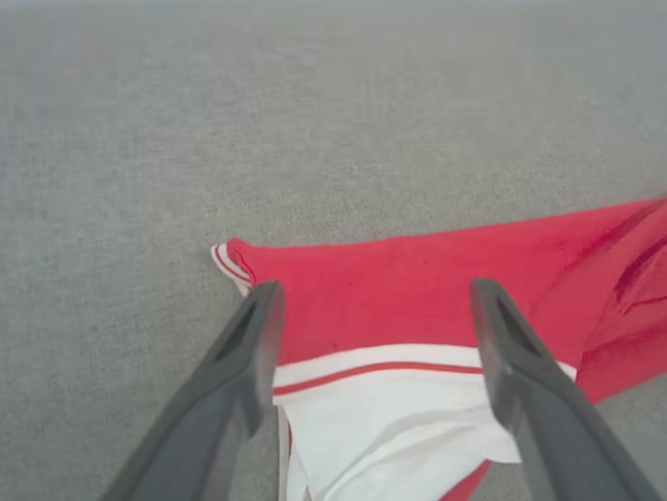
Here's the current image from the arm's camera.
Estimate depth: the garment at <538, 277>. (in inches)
12.1 inches
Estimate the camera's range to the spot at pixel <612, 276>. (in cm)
30.7 centimetres
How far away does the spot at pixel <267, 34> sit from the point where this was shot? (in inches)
15.4 inches
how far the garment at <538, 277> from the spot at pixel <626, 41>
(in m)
0.333 metres
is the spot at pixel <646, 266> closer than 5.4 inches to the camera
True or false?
False
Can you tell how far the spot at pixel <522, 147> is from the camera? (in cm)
35.8 centimetres
